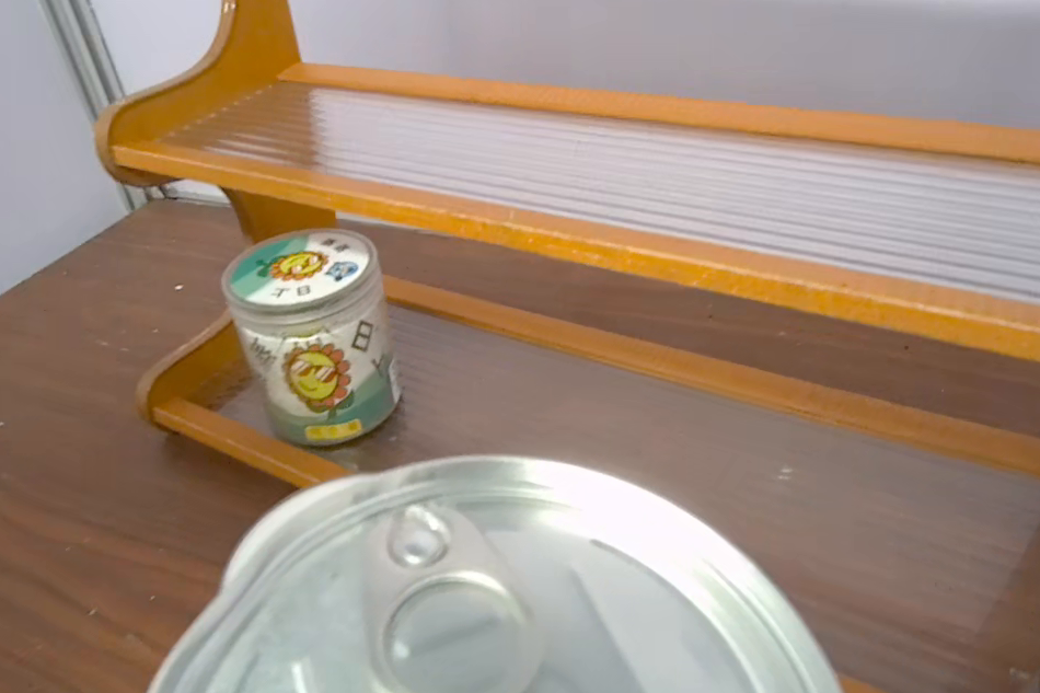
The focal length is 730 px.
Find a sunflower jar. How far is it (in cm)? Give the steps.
Location: (303, 279)
Endpoints: (247, 356), (387, 319)
Size in pixels = sqrt((387 - 247)^2 + (356 - 319)^2) = 145 px
Real size: about 7.8 cm
Depth = focal length * real size / size in pixels = 730 * 7.8 / 145 = 39.3 cm
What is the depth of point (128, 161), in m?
0.38
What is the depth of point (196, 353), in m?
0.47
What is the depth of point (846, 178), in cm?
28.6
